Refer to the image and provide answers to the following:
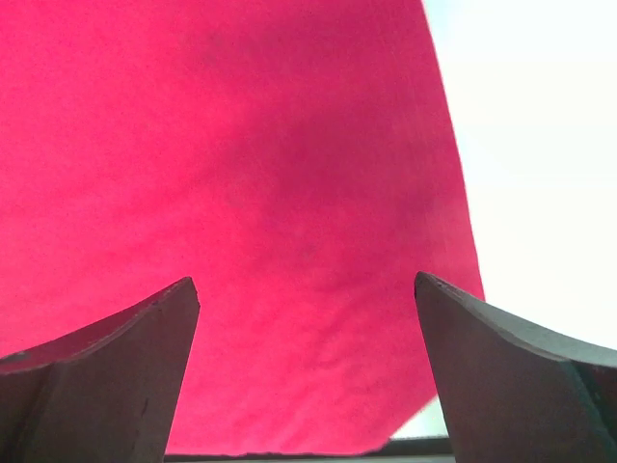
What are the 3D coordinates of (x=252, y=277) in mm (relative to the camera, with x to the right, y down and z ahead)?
(-37, 23, 235)

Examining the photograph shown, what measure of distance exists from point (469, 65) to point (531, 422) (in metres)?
0.15

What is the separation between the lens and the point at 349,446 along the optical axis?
26.8 cm

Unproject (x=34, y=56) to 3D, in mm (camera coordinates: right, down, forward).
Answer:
(-159, -106, 209)

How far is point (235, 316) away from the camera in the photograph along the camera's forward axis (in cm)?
24.8

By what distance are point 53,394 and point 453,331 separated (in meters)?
0.10

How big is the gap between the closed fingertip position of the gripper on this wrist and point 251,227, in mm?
85

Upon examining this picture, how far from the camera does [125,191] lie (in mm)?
230

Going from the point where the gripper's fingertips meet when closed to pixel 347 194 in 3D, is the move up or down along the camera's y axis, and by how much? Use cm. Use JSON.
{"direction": "up", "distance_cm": 4.3}

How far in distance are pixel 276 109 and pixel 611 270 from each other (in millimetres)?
190

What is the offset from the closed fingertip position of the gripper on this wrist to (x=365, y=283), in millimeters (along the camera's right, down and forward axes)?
(34, 8, 72)

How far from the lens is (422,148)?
0.18 meters

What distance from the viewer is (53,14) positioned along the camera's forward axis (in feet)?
0.65

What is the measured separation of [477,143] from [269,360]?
0.611 ft

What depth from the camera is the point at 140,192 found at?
0.23 meters

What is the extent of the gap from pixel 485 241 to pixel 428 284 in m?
0.08

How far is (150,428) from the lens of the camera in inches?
4.03

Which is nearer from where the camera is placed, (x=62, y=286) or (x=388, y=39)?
(x=388, y=39)

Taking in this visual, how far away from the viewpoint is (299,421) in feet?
0.88

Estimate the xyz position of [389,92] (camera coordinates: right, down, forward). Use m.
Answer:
(0.039, -0.072, 0.179)

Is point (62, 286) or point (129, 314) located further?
point (62, 286)

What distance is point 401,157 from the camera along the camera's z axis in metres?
0.19

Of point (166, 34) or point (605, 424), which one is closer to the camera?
point (605, 424)

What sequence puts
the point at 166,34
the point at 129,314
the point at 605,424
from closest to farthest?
1. the point at 605,424
2. the point at 129,314
3. the point at 166,34

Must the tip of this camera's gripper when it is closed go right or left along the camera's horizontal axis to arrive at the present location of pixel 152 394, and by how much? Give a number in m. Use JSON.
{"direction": "left", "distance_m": 0.043}

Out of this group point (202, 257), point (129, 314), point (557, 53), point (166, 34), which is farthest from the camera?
point (202, 257)

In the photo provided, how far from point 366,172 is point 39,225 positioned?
0.760 feet
